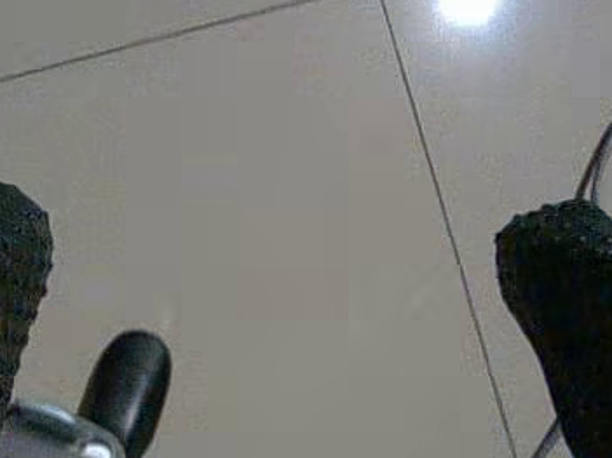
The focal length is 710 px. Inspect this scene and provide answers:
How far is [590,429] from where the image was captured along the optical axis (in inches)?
3.42

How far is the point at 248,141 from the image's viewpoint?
25.98 inches

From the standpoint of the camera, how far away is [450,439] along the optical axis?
0.687m

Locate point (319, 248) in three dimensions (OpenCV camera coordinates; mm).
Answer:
(12, 19, 672)

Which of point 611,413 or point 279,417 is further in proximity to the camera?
point 279,417

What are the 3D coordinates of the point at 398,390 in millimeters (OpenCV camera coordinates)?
(85, 153, 680)

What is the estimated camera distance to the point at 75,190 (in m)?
0.629

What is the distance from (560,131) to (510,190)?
7.8 cm

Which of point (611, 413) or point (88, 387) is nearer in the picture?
point (611, 413)

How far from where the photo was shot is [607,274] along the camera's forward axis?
81 mm

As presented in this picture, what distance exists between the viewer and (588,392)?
87 mm

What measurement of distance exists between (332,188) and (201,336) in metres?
0.188

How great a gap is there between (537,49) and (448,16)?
3.84 inches

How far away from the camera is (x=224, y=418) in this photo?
2.140 feet

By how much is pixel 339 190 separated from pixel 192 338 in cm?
19.8

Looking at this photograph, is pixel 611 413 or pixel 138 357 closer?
pixel 611 413

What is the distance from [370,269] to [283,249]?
86 millimetres

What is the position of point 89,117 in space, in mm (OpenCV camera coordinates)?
(-206, -105, 637)

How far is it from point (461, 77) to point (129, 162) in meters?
0.336

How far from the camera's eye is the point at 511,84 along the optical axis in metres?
0.699

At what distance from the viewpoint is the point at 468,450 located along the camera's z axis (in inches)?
27.12
